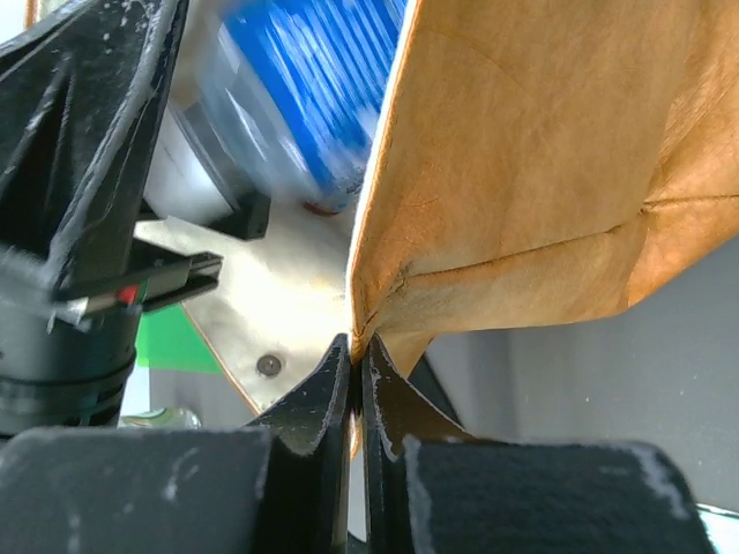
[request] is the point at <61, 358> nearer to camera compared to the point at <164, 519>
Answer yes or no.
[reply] No.
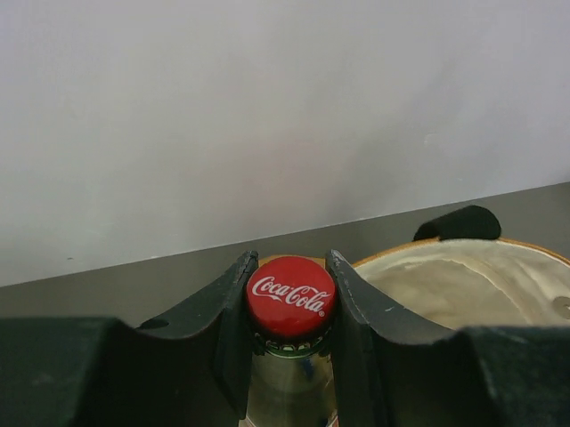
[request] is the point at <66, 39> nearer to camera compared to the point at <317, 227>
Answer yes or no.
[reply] Yes.
